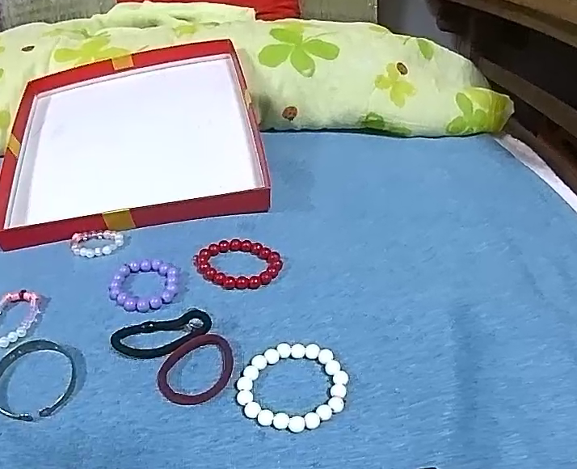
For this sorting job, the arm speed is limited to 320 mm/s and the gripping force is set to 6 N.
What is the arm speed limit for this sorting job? The arm speed is limited to 320 mm/s.
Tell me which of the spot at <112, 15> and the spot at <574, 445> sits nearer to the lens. The spot at <574, 445>
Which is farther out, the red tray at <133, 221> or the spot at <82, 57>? The spot at <82, 57>
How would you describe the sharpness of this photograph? Slightly soft and grainy
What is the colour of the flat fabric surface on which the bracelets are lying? The fabric surface is blue.
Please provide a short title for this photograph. Bracelets and an Open Box on a Bed
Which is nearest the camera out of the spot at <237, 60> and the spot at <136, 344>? The spot at <136, 344>
